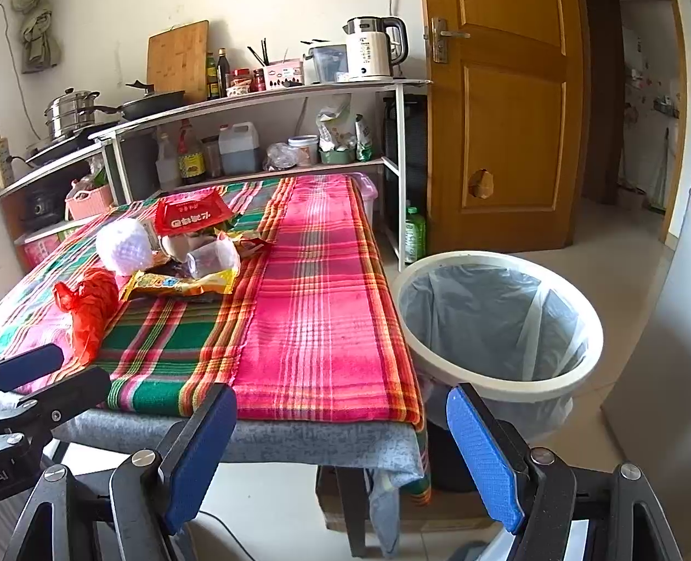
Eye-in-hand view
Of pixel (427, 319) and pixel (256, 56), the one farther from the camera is pixel (256, 56).
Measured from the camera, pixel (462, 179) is 122 cm away.
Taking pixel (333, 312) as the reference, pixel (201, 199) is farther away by 11 cm.
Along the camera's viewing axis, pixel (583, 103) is 108 cm out.
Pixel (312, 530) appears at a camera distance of 50 cm.
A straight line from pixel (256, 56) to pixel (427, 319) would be 117 cm long.
